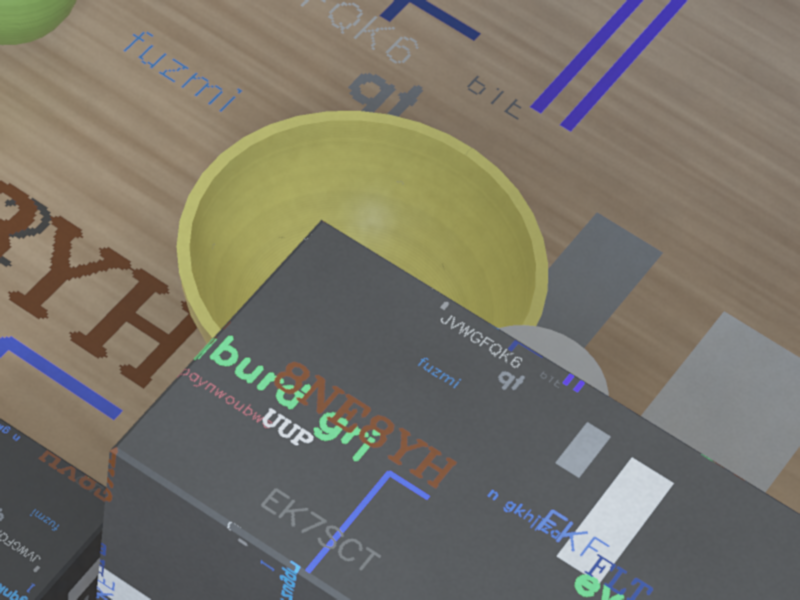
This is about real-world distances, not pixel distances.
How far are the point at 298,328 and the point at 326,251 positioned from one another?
17mm

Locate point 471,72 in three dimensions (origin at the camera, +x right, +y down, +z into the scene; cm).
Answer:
(1.9, -6.1, 76.7)

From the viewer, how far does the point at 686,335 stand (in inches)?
28.51

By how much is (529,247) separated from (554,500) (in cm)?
24.2

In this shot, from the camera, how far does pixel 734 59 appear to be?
0.782 metres

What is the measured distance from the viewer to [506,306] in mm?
698

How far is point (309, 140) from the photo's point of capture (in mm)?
708

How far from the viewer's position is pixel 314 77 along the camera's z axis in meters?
0.758

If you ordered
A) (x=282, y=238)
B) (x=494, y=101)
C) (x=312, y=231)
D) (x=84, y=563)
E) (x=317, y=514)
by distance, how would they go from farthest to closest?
1. (x=494, y=101)
2. (x=282, y=238)
3. (x=84, y=563)
4. (x=312, y=231)
5. (x=317, y=514)

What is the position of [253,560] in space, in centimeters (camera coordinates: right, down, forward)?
(-2.3, 4.1, 44.8)

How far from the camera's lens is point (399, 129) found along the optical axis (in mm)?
708

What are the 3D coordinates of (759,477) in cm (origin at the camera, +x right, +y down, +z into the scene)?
(8.8, 4.4, 70.1)

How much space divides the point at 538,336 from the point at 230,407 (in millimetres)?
106

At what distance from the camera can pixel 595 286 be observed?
0.729 meters

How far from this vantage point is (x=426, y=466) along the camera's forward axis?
456 millimetres

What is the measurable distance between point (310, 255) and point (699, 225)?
0.932 ft

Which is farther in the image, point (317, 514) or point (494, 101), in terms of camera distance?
point (494, 101)

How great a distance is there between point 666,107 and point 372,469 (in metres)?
0.332

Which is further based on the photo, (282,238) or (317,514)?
(282,238)

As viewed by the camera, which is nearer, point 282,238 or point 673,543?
point 673,543

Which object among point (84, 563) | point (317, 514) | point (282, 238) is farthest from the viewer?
point (282, 238)

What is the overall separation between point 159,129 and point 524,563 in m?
0.316

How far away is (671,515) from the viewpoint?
457mm
